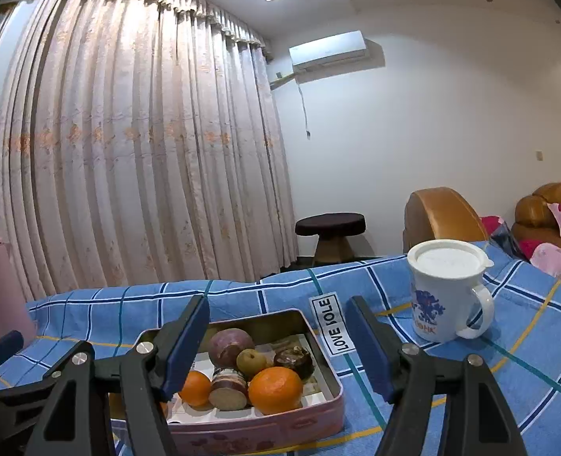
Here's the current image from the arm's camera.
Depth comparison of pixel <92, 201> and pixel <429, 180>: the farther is pixel <429, 180>.
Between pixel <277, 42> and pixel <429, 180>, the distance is 2.26 metres.
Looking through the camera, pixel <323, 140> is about 2.36 metres away.
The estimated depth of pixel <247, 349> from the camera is 0.21 metres.
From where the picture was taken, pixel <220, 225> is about 1.68 metres away.
